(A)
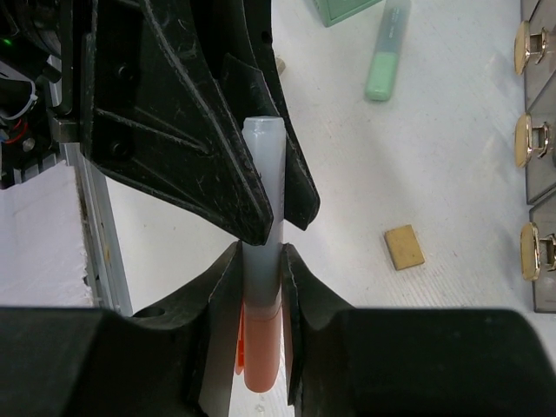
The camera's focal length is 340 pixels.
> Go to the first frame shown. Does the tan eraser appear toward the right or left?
right
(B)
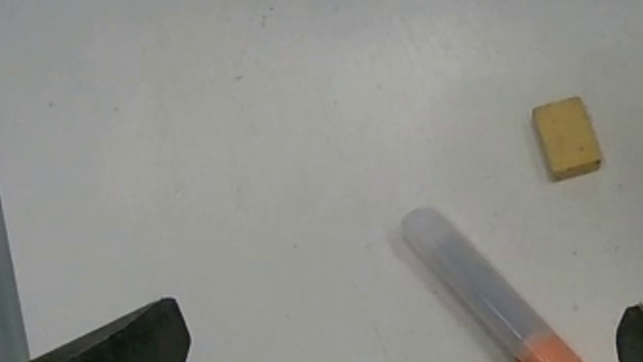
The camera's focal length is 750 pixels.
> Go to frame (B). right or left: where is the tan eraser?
right
